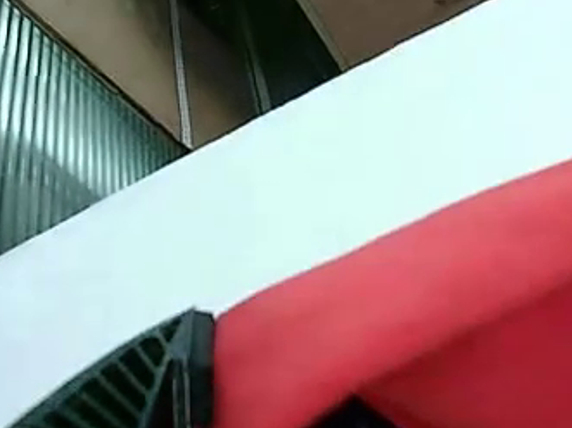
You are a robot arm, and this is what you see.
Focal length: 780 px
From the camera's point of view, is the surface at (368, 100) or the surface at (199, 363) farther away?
the surface at (368, 100)

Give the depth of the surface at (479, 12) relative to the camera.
57.6 centimetres

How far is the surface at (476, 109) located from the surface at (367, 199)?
9.3 centimetres

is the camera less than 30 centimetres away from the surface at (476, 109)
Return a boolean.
false

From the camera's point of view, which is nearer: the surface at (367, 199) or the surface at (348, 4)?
the surface at (367, 199)

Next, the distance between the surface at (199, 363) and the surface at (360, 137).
45.8 centimetres

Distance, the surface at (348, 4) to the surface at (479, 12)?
86.3 centimetres

